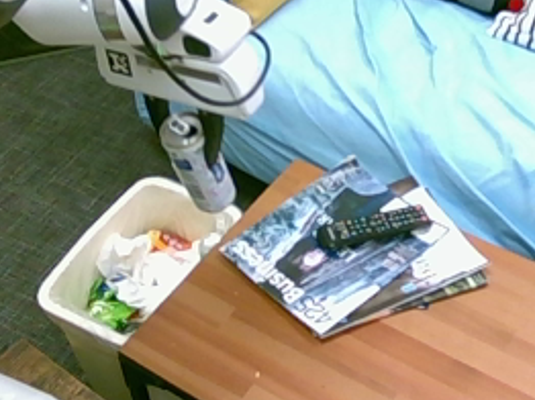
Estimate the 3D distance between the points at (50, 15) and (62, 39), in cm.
2.9
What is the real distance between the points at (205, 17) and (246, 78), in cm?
7.3
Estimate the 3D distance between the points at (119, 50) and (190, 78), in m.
0.09
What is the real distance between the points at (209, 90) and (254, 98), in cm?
5.0
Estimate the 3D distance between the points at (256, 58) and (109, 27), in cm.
18.6
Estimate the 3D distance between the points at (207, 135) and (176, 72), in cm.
8.7
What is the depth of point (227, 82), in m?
0.82
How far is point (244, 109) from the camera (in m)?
0.83
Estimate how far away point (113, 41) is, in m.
0.71
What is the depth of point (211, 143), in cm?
91.0
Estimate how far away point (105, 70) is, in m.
0.90
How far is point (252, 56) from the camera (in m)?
0.82
